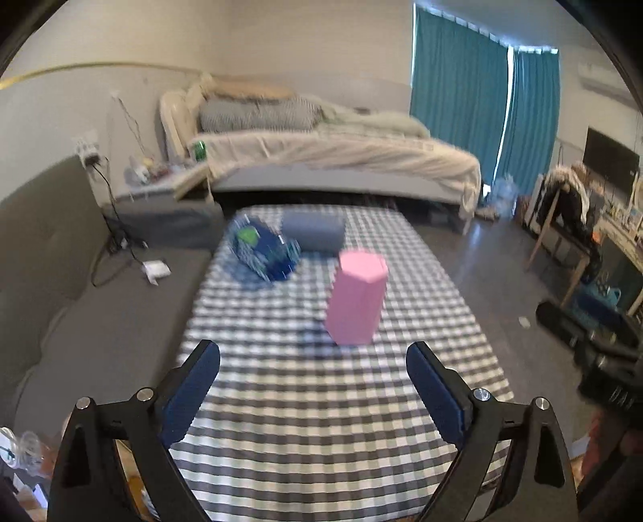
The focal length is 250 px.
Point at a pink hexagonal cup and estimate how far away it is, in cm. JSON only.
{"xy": [353, 312], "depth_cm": 24.9}
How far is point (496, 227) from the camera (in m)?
1.847
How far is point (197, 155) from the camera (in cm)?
118.4
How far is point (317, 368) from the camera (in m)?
0.251
